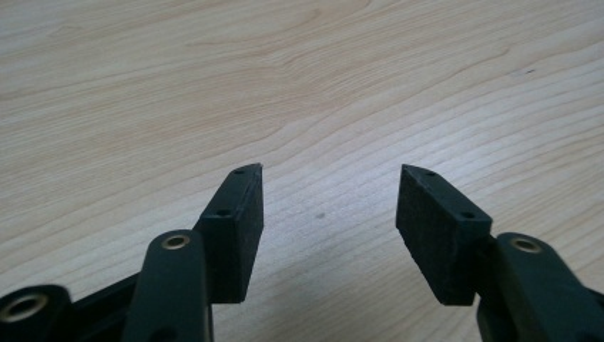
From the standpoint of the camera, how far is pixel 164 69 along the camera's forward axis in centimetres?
19.8

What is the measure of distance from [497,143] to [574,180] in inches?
1.44

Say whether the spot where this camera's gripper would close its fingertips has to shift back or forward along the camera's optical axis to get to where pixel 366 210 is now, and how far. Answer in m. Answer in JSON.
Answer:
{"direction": "forward", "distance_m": 0.029}

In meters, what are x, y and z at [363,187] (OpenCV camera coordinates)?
(0.030, 0.008, 0.149)

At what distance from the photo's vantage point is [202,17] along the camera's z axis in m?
0.227

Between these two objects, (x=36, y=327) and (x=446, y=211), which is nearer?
(x=36, y=327)

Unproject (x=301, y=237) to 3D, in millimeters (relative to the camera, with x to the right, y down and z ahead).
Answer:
(0, 29, 136)

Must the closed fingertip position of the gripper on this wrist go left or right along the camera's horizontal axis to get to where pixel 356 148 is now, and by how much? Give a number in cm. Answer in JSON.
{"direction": "right", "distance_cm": 1.9}

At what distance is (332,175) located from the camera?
15.2cm

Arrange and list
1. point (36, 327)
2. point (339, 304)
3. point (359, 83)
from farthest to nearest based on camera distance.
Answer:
point (359, 83), point (339, 304), point (36, 327)

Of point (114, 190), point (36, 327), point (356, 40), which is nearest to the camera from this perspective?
point (36, 327)

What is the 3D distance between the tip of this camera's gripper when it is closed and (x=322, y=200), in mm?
33

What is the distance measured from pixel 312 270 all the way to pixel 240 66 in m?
0.136

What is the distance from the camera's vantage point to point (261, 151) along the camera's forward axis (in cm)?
16.1

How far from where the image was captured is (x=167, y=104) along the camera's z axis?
0.594 feet

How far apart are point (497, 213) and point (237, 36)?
19.0cm

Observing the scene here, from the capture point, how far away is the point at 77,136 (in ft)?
0.560

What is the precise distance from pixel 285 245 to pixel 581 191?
140mm

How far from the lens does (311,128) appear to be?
0.553 feet

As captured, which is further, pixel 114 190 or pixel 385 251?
pixel 114 190

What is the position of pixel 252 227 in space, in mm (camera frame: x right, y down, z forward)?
(-14, 16, 88)

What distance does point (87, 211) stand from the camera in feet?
0.479

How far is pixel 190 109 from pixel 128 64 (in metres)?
0.064

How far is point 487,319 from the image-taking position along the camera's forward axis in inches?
2.53

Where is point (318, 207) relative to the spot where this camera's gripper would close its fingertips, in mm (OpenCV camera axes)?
(-2, 9, 30)

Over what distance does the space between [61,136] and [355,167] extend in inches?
6.39

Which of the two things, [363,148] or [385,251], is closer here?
[385,251]
